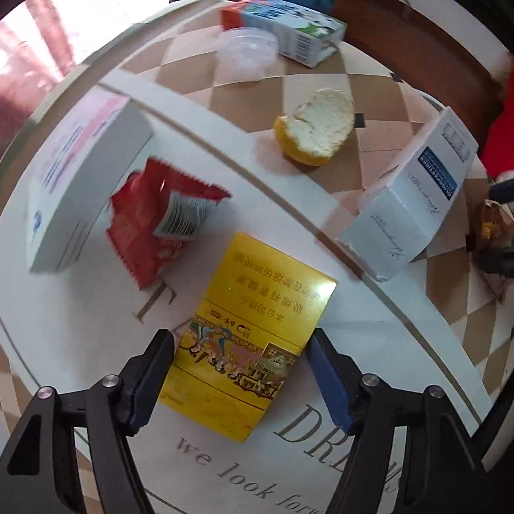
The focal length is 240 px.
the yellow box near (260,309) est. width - 2.0 inches
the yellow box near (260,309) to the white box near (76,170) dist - 4.7 inches
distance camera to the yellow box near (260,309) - 4.2 inches
